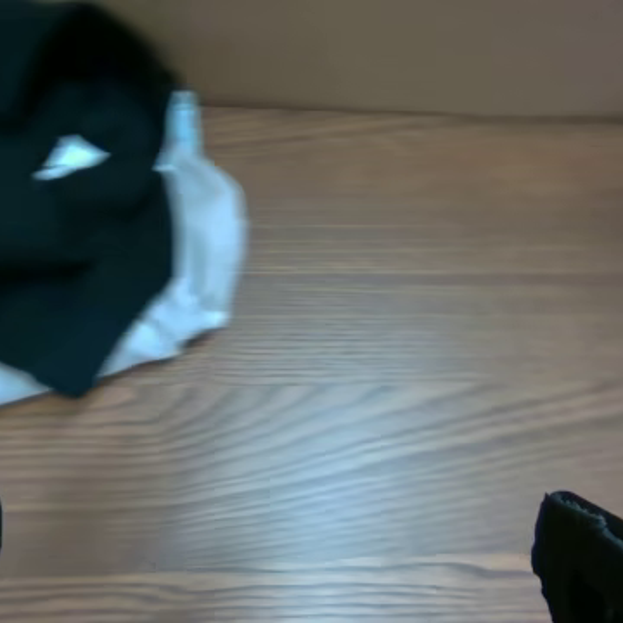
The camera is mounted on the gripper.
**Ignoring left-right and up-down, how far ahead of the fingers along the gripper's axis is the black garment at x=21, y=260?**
For the fingertips to be even with the black garment at x=21, y=260, the arm must advance 8.2 in.

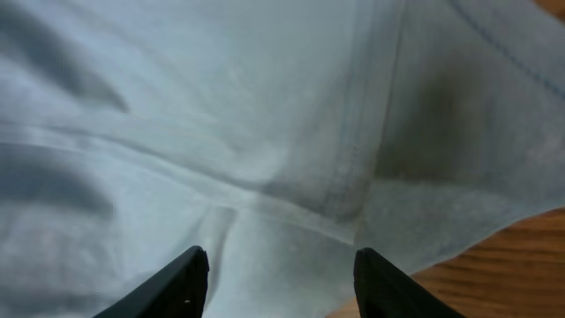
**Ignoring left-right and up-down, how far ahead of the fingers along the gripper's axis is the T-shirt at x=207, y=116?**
For the fingertips to be even with the T-shirt at x=207, y=116, the arm must advance 2.7 in.

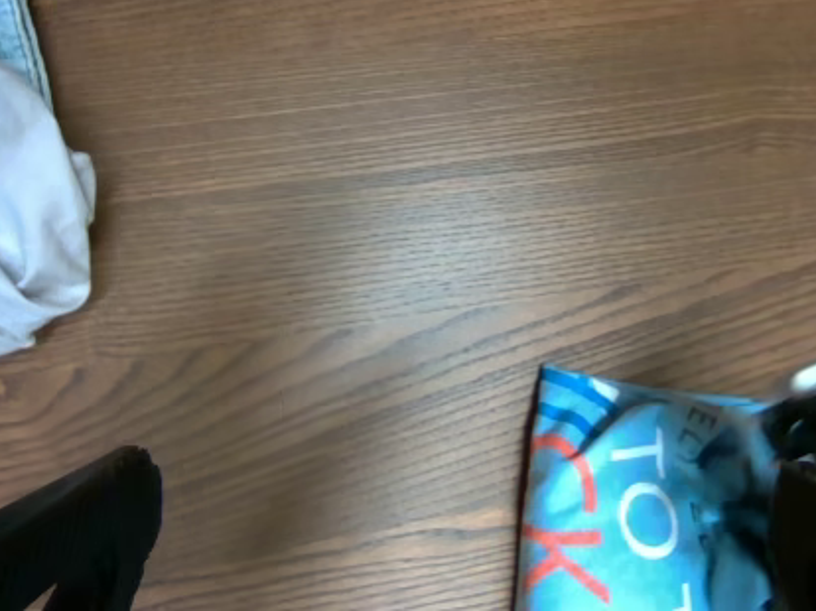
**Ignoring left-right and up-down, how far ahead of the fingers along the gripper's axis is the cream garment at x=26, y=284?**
For the fingertips to be even with the cream garment at x=26, y=284, the arm must advance 7.2 in.

